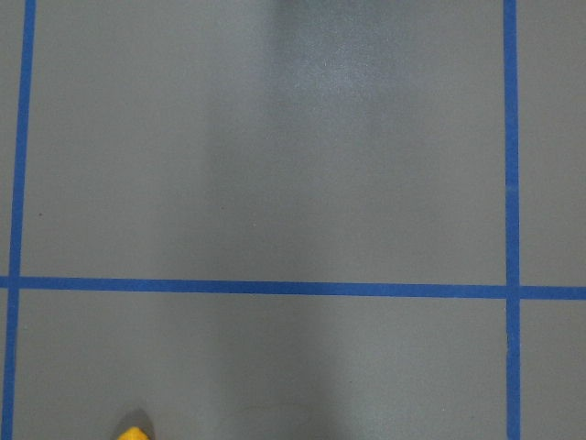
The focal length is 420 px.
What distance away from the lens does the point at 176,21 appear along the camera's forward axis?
13.94 inches

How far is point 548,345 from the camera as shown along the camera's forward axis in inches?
12.57

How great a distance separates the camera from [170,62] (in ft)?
1.157

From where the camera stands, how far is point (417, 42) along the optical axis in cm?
33.8

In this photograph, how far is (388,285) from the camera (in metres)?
0.330

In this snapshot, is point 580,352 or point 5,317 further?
point 5,317

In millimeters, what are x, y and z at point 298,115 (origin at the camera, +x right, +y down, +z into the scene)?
(4, -83, 342)

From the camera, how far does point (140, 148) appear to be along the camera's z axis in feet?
1.152

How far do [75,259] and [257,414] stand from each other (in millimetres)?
196

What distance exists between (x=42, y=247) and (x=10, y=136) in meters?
0.101

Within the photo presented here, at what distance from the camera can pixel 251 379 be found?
1.100 feet

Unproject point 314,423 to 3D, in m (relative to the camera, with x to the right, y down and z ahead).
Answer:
(0.017, 0.160, 0.330)

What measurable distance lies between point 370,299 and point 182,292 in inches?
5.93

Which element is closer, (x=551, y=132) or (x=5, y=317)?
(x=551, y=132)

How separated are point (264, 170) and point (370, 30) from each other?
14.1 centimetres

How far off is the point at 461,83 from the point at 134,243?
29.3 cm

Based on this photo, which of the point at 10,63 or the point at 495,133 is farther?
the point at 10,63

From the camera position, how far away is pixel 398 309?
1.080 feet

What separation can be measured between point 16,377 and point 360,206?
31.8cm

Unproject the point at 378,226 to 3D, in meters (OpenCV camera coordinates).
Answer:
(0.067, 0.007, 0.333)

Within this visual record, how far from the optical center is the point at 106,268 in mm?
348
